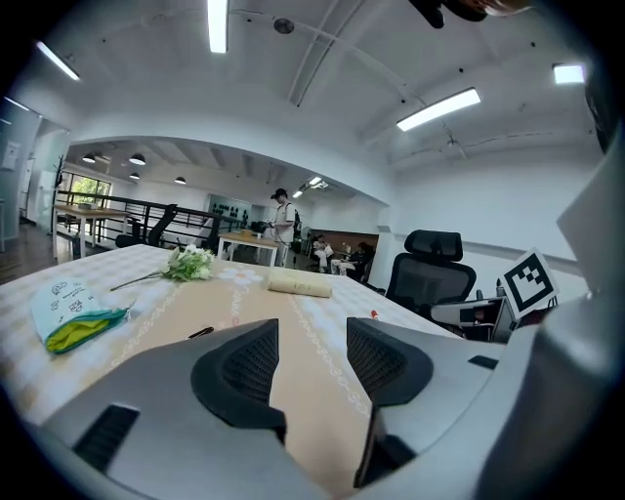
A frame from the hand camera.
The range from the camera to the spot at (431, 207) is 264 cm.
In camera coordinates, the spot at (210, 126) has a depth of 182 cm.
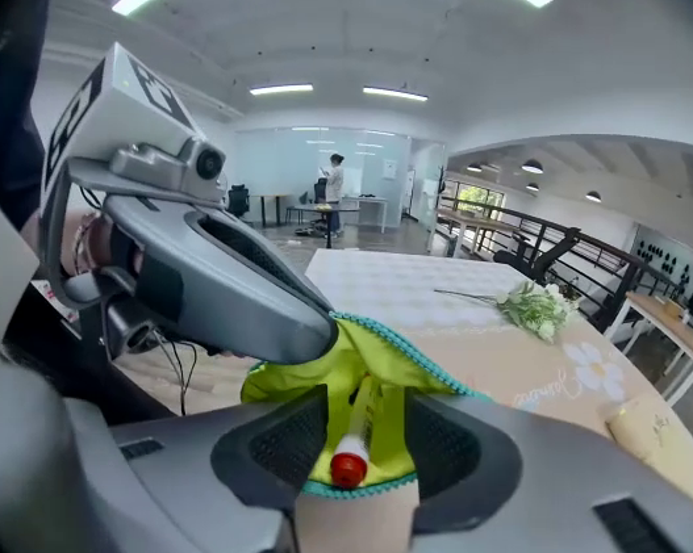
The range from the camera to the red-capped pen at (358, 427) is 8 cm.
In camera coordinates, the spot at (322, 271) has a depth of 54 cm.
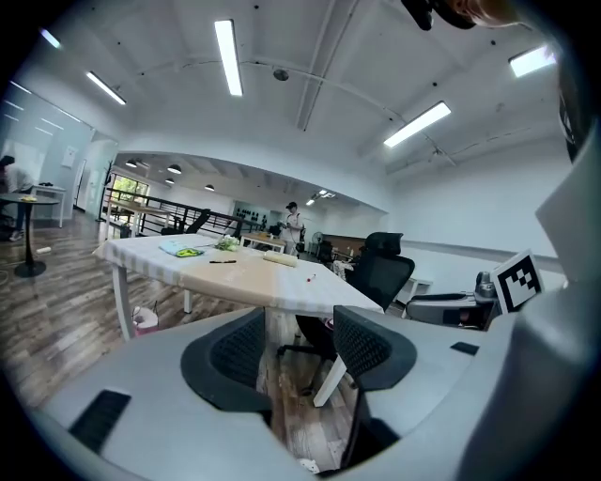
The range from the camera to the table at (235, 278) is 50 cm.
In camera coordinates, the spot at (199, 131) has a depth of 253 cm.
